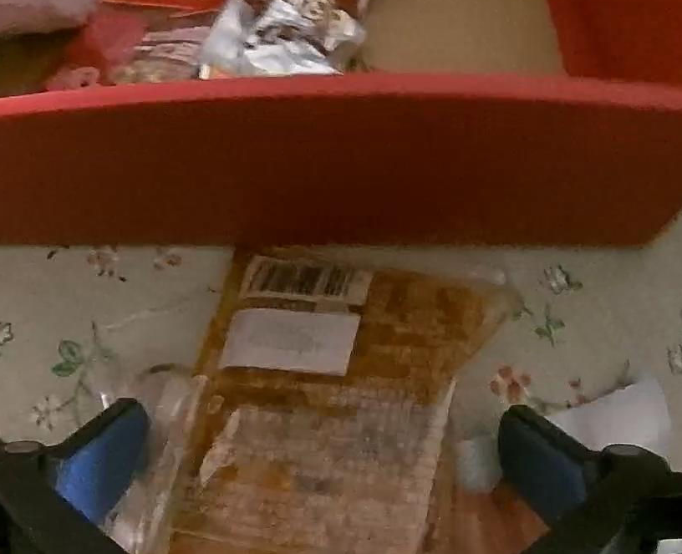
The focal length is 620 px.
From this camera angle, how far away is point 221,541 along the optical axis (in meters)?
0.131

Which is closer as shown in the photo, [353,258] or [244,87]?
[244,87]

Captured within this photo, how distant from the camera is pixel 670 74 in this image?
0.141 meters

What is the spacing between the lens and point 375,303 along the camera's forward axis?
0.543ft

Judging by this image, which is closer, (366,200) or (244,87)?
(244,87)

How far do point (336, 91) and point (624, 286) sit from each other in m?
0.109

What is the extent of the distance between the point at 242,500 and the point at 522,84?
0.352 feet

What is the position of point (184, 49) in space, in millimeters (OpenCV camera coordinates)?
(-54, -78, 201)

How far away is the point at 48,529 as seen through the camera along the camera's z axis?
0.220 feet

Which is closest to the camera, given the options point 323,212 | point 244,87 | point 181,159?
point 244,87

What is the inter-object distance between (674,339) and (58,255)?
19.2 centimetres

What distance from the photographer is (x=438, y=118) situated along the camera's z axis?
0.124 m

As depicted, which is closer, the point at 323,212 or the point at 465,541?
the point at 465,541

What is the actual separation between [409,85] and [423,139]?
0.055ft

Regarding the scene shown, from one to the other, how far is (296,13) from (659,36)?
0.113 m

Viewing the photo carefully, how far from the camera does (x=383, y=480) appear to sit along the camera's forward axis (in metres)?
0.135

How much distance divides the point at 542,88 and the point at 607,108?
0.015m

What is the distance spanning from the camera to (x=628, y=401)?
0.160 meters

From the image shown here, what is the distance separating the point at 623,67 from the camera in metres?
0.168

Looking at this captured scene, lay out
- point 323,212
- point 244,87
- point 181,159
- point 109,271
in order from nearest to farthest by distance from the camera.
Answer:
point 244,87 < point 181,159 < point 323,212 < point 109,271

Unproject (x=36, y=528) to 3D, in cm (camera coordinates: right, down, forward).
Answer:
(-3.8, 3.1, 6.6)

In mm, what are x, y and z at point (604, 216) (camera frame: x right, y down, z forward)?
(71, -16, 158)

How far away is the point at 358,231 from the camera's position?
0.171 m
